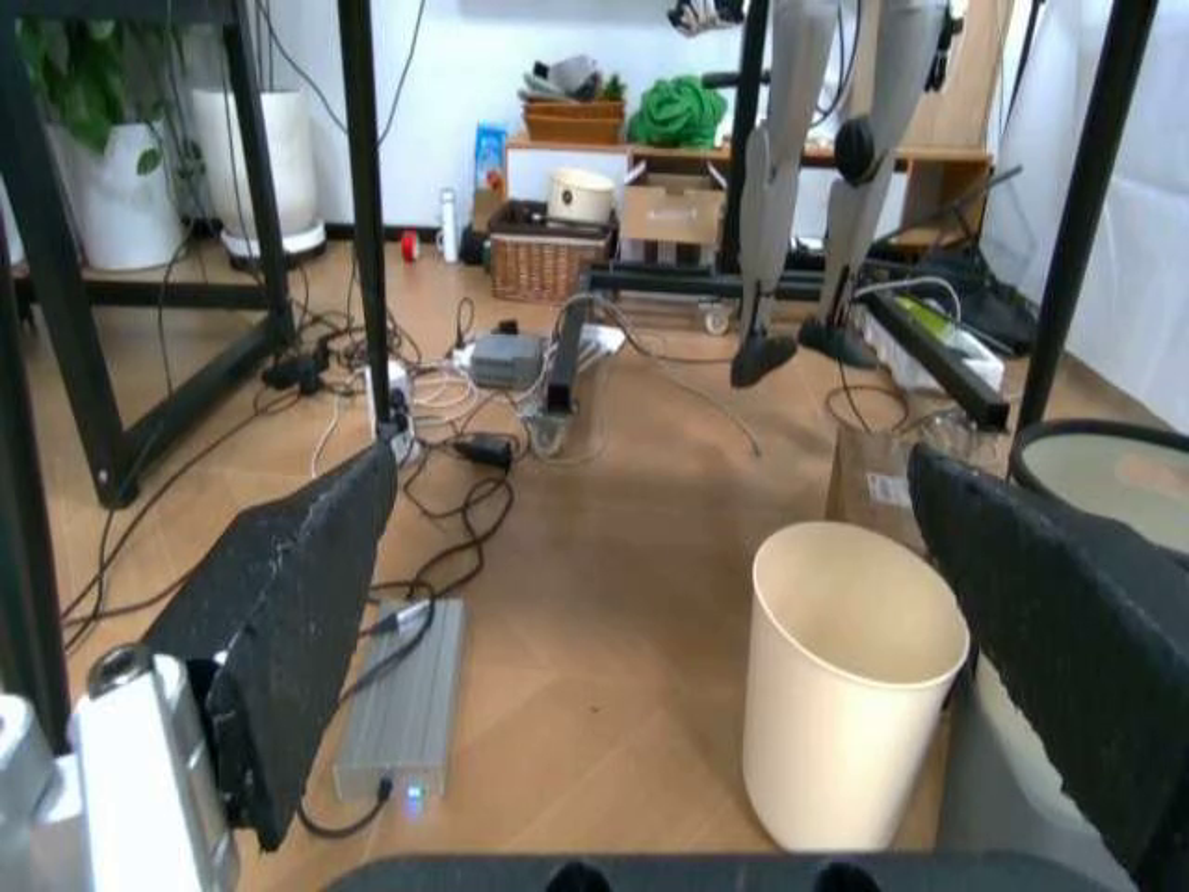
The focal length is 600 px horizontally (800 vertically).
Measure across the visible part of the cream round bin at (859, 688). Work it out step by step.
Physical size ≈ 19.7 cm
Edge pixels: (747, 682), (945, 693)
Size in pixels = √((945 - 747)² + (693 - 682)²) = 198 px
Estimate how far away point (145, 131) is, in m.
2.22
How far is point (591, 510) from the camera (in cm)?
122.4
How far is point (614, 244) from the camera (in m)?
2.12
